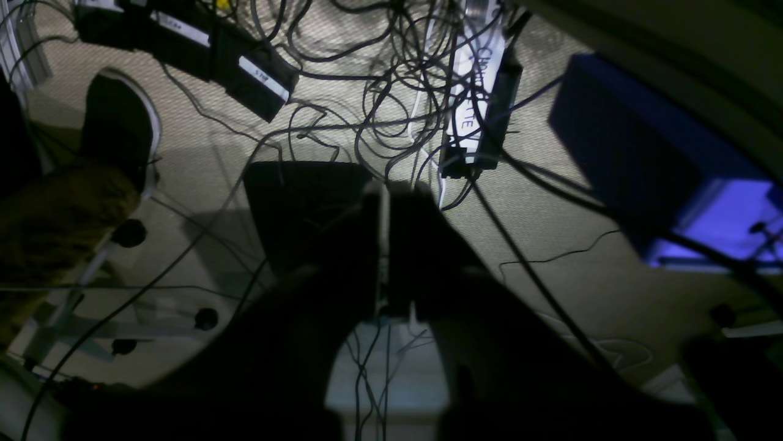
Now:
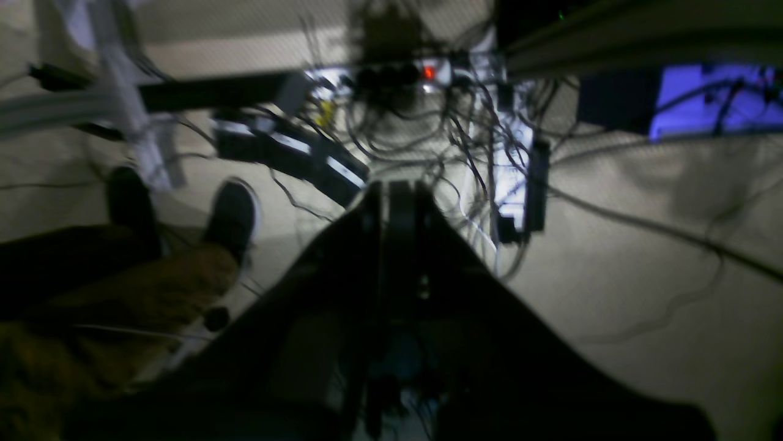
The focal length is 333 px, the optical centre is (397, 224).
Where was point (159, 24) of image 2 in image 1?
out of view
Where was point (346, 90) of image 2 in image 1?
out of view
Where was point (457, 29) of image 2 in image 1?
out of view
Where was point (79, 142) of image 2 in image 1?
out of view
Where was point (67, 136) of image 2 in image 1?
out of view
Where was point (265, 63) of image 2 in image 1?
out of view
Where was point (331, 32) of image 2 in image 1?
out of view
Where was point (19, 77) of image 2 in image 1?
out of view
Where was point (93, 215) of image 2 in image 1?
out of view
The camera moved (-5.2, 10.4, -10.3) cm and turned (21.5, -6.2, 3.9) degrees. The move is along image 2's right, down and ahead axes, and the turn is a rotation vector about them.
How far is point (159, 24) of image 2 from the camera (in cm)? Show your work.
Match in image 1: out of view, so can't triangulate
Depth ≈ 65.2 cm
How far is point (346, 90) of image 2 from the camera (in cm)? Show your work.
Match in image 1: out of view, so can't triangulate
Depth ≈ 66.6 cm
